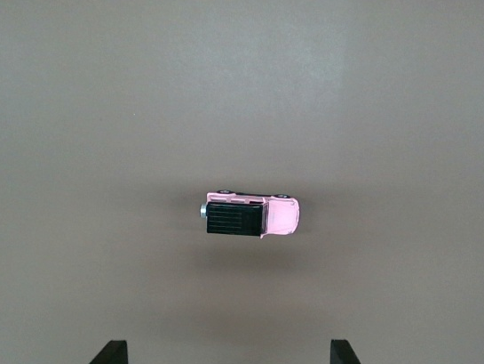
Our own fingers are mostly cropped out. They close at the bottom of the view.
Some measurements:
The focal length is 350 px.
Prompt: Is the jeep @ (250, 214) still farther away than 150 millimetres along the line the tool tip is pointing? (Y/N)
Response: Y

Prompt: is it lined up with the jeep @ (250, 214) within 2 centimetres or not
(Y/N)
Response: N

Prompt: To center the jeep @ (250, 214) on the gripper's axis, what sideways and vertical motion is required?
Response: 9 millimetres right; 43 millimetres up

